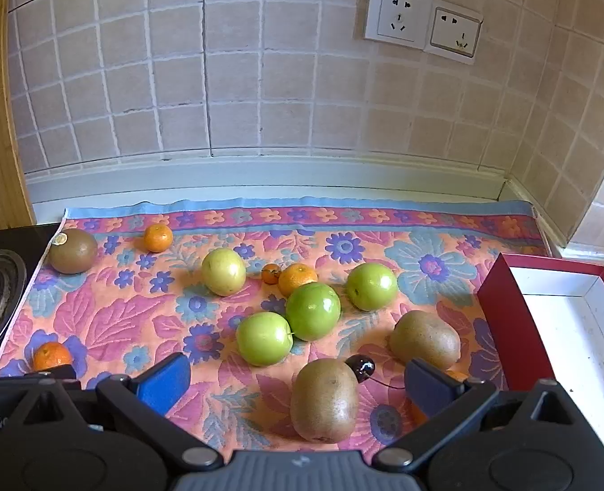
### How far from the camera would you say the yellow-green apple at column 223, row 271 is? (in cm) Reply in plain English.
The yellow-green apple at column 223, row 271 is at a depth of 31.8 centimeters.

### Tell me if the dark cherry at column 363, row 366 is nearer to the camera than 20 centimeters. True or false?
False.

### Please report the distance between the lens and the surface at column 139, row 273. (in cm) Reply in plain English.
The camera is separated from the surface at column 139, row 273 by 35.8 centimeters.

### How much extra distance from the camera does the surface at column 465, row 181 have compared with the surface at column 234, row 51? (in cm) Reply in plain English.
From the viewpoint, the surface at column 465, row 181 is farther than the surface at column 234, row 51 by approximately 14.5 centimeters.

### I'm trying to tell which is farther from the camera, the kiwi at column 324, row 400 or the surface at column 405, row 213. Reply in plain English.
Between the kiwi at column 324, row 400 and the surface at column 405, row 213, the greater distance from the camera belongs to the surface at column 405, row 213.

